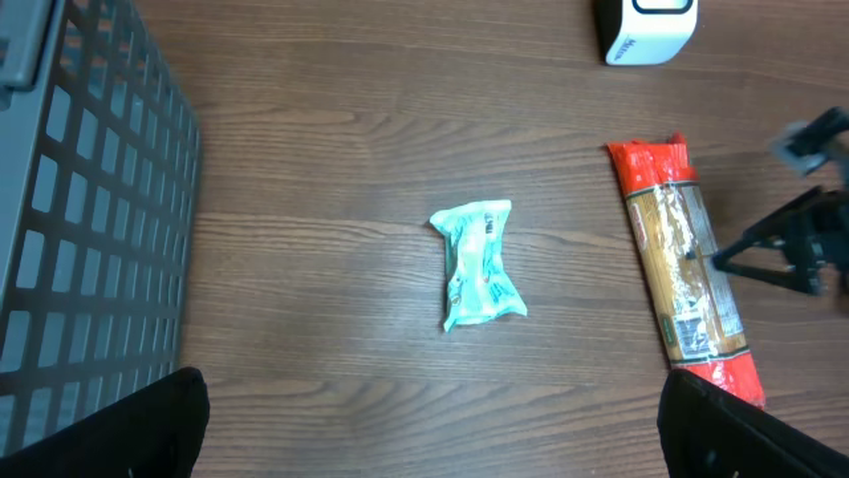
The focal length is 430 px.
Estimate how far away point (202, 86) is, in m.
0.463
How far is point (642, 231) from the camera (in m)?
0.466
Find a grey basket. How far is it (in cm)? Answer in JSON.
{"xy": [98, 121], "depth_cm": 24.3}
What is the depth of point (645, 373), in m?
0.450
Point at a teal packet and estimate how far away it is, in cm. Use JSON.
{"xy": [484, 298], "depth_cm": 42.4}
